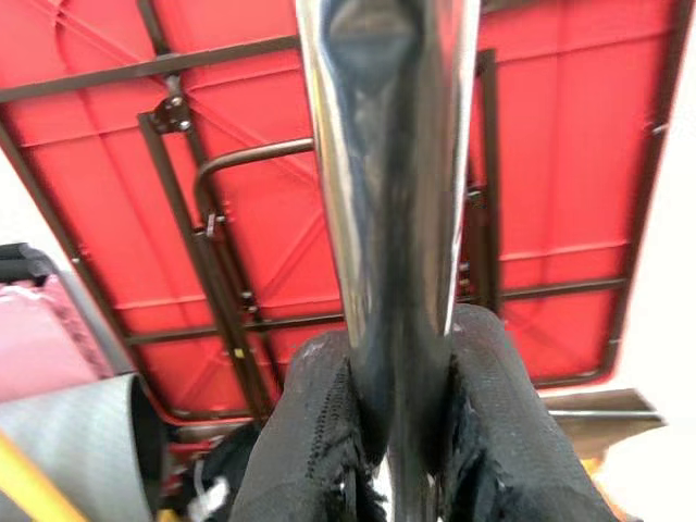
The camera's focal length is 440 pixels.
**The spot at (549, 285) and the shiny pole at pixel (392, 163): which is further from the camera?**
Looks like the spot at (549, 285).

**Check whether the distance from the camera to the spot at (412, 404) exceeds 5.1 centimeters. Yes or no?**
yes

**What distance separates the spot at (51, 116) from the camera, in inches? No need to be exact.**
23 inches.

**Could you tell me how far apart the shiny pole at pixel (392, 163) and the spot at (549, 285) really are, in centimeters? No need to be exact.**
I'd say 72 centimeters.

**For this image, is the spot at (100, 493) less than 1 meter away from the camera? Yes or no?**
yes

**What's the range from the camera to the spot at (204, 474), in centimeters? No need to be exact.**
The camera is 91 centimeters from the spot at (204, 474).

